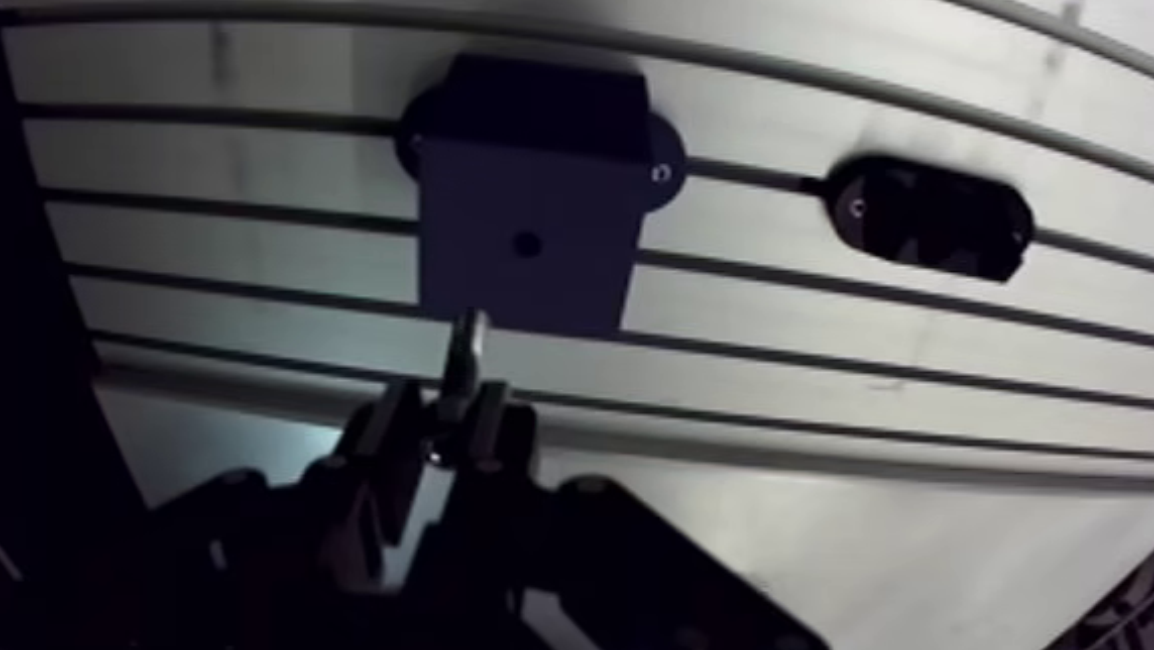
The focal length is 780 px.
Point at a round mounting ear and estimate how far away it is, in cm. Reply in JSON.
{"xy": [672, 162], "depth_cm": 30.4}
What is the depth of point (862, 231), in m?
0.319
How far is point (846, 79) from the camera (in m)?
0.289
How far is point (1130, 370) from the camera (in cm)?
38.3
